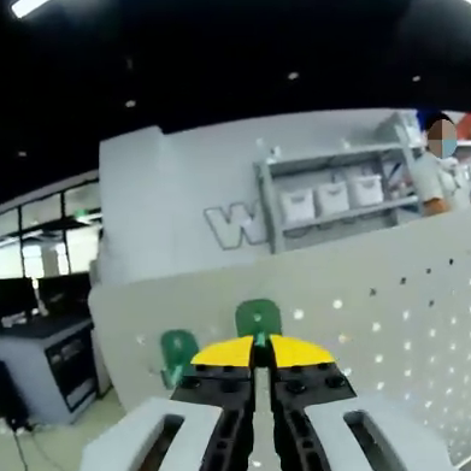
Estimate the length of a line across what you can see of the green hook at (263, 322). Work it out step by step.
Physical size ≈ 2.4 cm
Opposite edges: (236, 322), (281, 322)
Size in the image = 281 - 236 = 45 px
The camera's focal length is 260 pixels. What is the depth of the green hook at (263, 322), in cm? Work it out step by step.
Depth = focal length * physical size / size in the image = 260 * 2.4 / 45 = 13.9 cm
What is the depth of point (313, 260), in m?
0.152
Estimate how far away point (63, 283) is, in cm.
245.1
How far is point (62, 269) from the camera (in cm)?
284.0
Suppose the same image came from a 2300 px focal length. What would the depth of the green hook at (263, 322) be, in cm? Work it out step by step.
Depth = focal length * physical size / size in the image = 2300 * 2.4 / 45 = 122.7 cm
